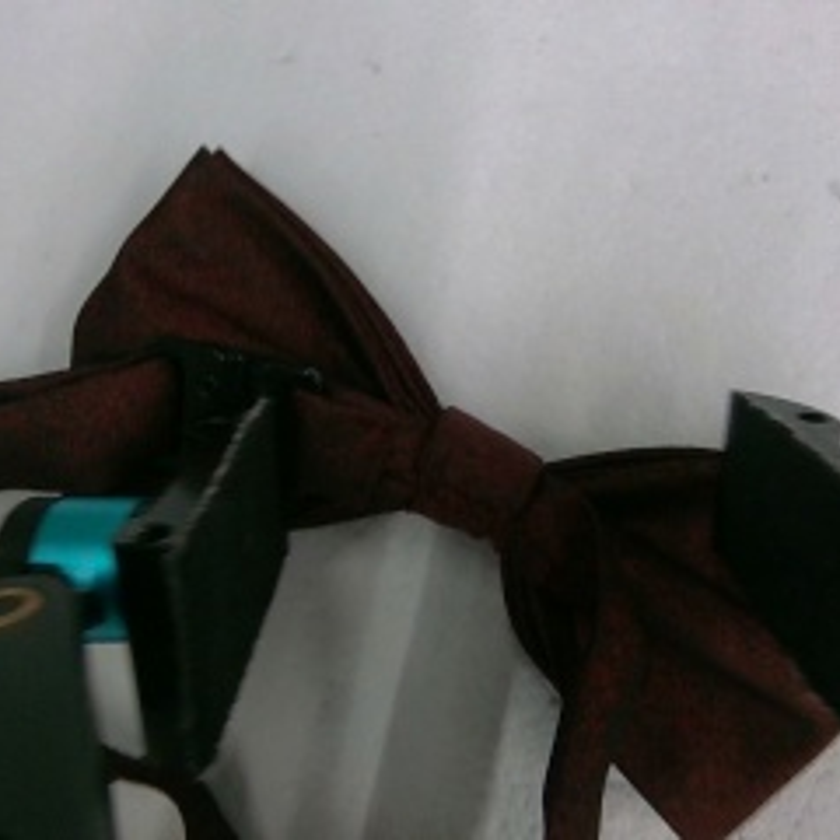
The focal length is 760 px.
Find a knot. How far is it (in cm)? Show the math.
Position in the image: (477, 467)
Edge pixels: (422, 453), (522, 503)
Size in pixels = √((522 − 422)² + (503 − 453)²) = 112 px
Real size ≈ 1.4 cm
Distance from the camera = focal length × real size / size in pixels = 760 × 1.4 / 112 = 9.5 cm
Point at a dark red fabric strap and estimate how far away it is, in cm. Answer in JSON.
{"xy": [694, 708], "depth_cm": 9.1}
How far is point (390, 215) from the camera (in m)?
0.122
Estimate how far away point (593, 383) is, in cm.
12.0
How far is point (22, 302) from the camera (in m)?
0.120
